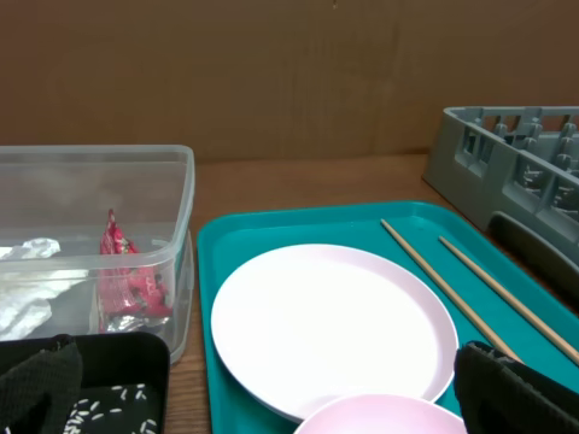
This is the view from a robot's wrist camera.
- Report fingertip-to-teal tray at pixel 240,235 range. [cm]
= 33.6
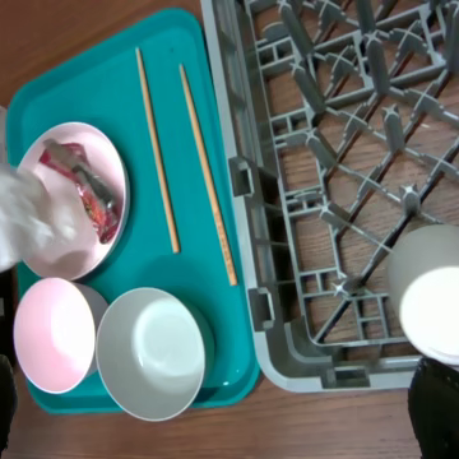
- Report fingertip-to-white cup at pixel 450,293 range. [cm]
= 16.3
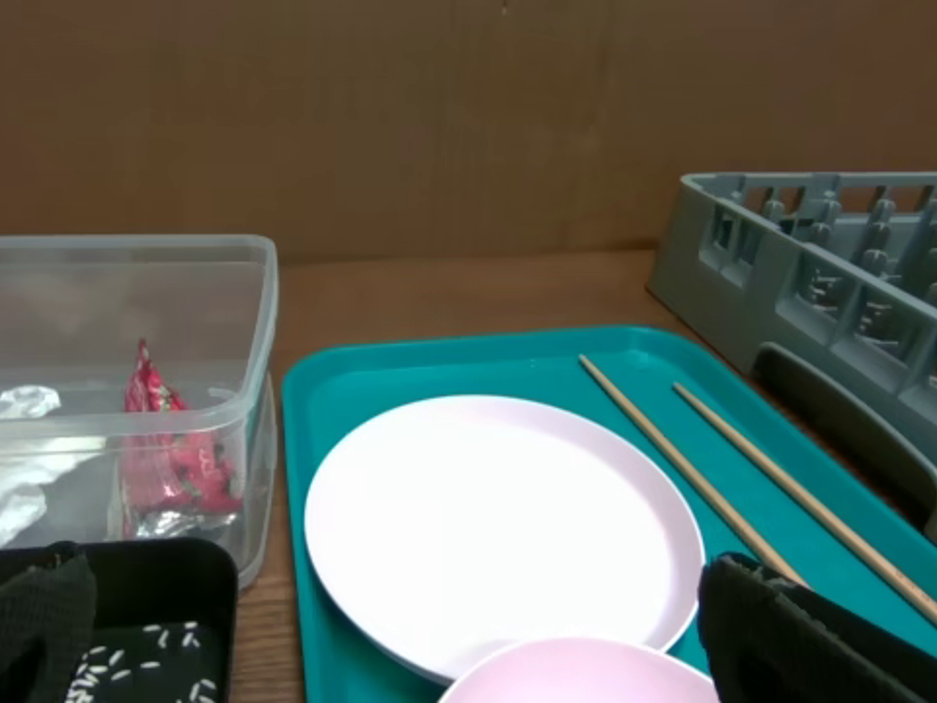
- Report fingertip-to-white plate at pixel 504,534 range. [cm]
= 23.0
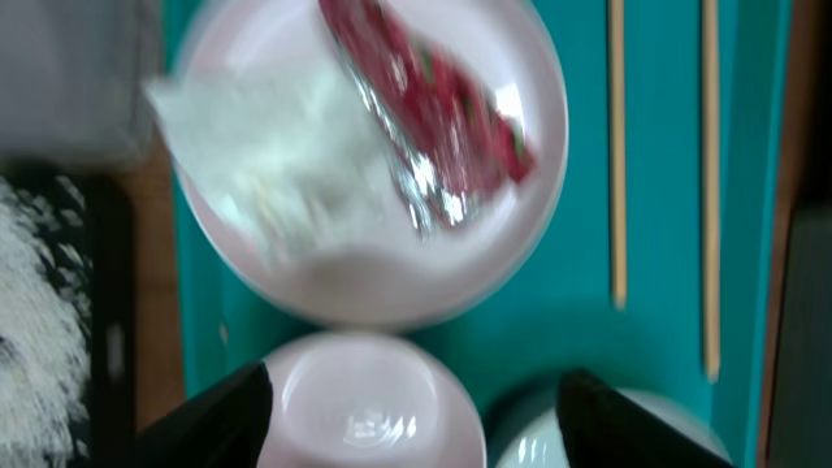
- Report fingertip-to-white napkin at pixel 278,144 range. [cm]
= 14.9
